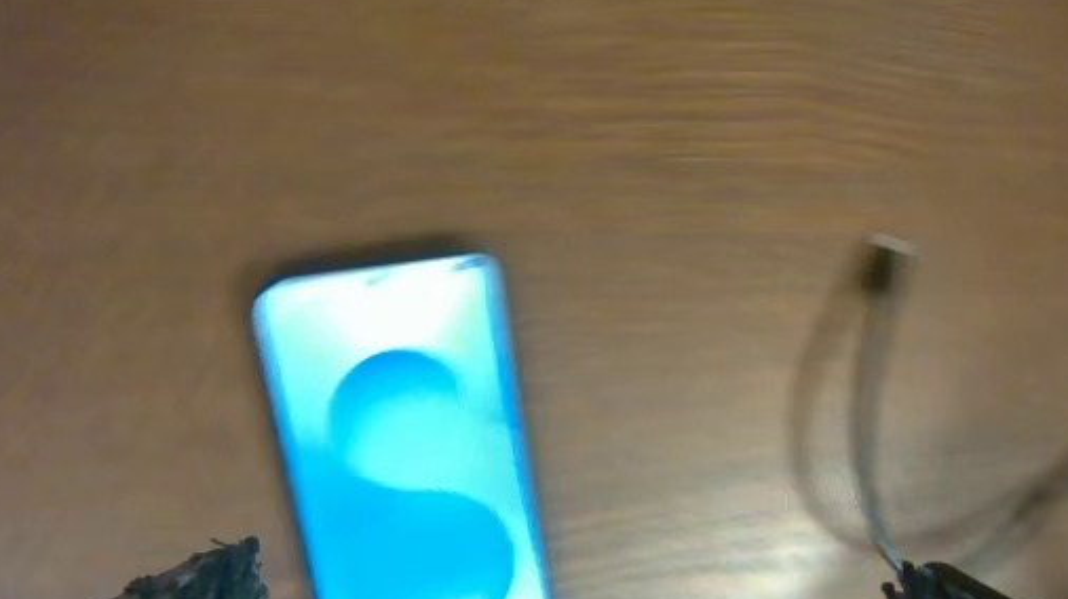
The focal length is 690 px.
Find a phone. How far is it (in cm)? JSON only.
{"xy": [383, 336], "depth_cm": 21.8}
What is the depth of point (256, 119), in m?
0.21
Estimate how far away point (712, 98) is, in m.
0.26
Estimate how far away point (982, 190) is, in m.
0.29
